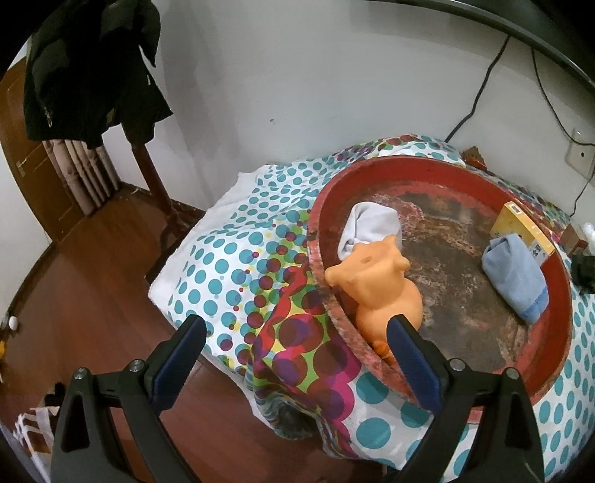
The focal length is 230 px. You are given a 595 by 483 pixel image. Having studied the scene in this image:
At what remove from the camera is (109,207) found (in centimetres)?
159.4

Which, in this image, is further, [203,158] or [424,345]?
[203,158]

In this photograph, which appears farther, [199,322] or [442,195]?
[442,195]

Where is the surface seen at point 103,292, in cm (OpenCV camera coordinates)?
(-112.6, 23.3, 96.7)

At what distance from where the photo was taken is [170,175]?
3.541ft

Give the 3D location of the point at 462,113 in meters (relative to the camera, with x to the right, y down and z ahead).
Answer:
(0.325, -0.271, 0.298)

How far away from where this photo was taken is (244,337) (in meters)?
0.317

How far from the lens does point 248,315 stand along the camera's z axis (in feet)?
1.099

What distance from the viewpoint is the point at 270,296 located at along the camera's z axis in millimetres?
343

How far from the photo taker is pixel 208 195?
1.002m

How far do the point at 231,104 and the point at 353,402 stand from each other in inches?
29.40

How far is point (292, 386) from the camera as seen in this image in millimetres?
150

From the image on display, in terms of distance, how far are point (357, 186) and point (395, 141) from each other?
0.177 m

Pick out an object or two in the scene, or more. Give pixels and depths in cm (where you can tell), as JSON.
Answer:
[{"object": "orange toy animal", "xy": [379, 286], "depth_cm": 12.1}, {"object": "wooden floor", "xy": [74, 297]}, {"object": "round red tray", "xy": [554, 357]}, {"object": "folded blue cloth", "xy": [517, 275]}, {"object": "white rolled sock", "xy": [372, 227], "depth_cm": 17.5}, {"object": "yellow box", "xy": [521, 230]}]

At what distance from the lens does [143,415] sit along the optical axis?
0.040 m

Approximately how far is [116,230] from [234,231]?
153.7cm

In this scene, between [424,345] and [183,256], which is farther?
[183,256]

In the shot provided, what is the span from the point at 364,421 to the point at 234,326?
251 millimetres
